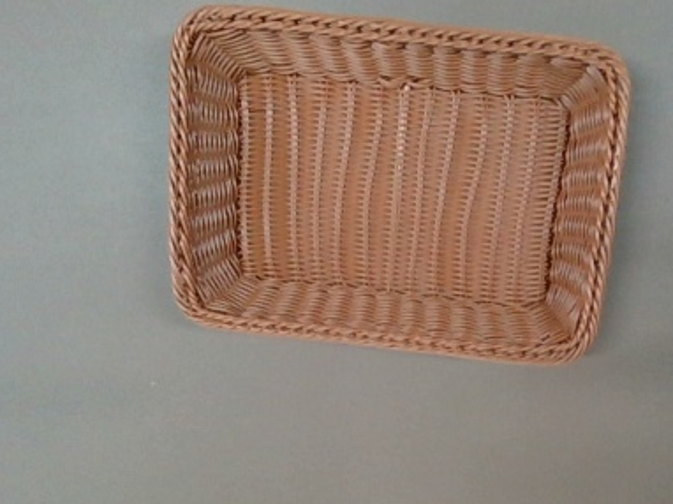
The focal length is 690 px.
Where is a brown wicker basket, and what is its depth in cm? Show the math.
Location: (399, 185)
Edges: (171, 160), (616, 208)
Span in the image = √((616 − 171)² + (208 − 160)²) = 448 px
Physical span ≈ 34.3 cm
Distance from the camera = focal length × physical span ÷ span in the image = 690 × 34.3 ÷ 448 = 52.8 cm
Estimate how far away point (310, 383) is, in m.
0.627
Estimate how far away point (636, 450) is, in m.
0.630
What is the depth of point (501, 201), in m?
0.576
